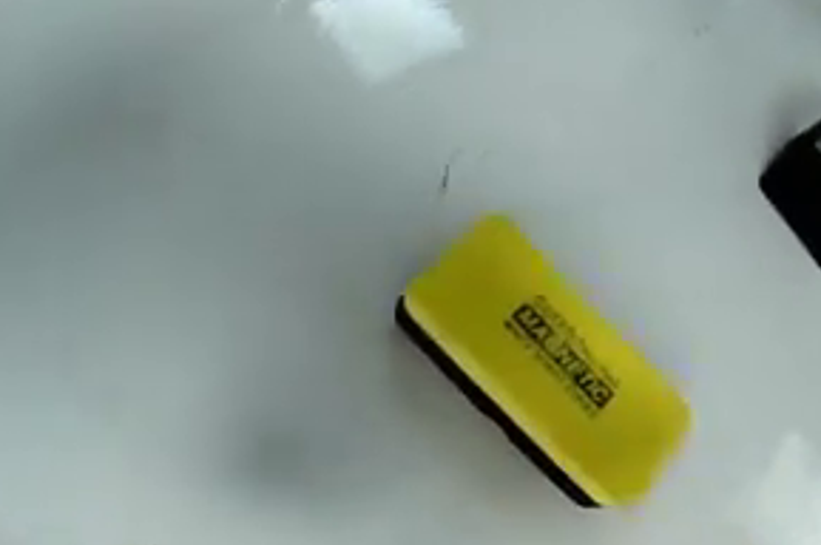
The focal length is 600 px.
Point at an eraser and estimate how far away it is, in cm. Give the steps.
Position in the image: (544, 359)
Opposite edges: (440, 256), (661, 477)
Size in the image = √((661 − 440)² + (477 − 256)²) = 313 px
Real size ≈ 11.0 cm
Depth = focal length × real size / size in the image = 600 × 11.0 / 313 = 21.1 cm
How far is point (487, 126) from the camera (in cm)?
25.8
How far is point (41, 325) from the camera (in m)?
0.167
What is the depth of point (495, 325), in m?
0.200
